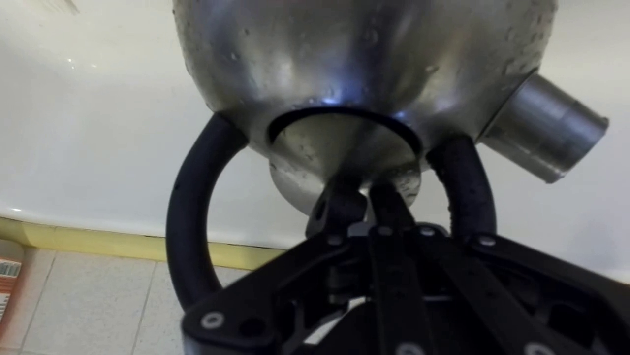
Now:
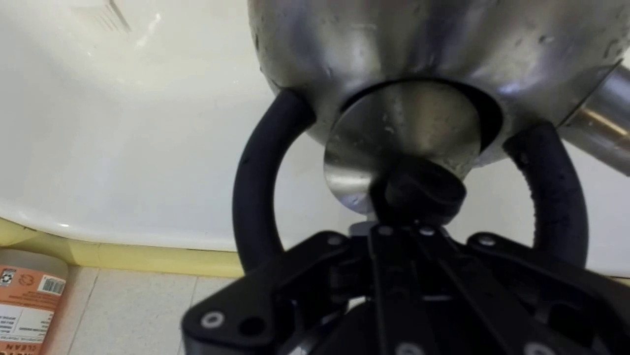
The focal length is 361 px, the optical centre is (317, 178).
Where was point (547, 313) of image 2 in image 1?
on the gripper
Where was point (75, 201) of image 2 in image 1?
[27, 186]
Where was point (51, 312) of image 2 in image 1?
[7, 294]
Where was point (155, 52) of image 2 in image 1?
[106, 35]
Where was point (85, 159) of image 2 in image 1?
[36, 142]
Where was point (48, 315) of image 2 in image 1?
[4, 298]
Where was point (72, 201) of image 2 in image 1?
[23, 186]
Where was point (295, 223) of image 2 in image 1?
[251, 215]
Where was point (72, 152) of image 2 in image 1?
[21, 135]
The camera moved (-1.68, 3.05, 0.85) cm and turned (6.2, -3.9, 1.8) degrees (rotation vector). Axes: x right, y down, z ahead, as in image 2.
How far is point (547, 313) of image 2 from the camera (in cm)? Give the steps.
Match in image 1: it moves with the camera, so can't triangulate
Depth ≈ 10.3 cm
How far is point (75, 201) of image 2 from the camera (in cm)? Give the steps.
Match in image 1: (27, 186)
Lens distortion: small
Corrected for the turn = (27, 186) rotated by (-6.2, 3.9, -1.8) degrees = (64, 232)
Shift in y = 232 - 201 = 31 px
Pixels from centre = 232 - 178 = 54 px
Depth = (focal length · move down - pixels from centre · move ahead) / shift = (361 · 3.05 - 54 · 0.85) / 31 = (1101.05 - 45.9) / 31 = 1055.15 / 31 = 34.0 cm
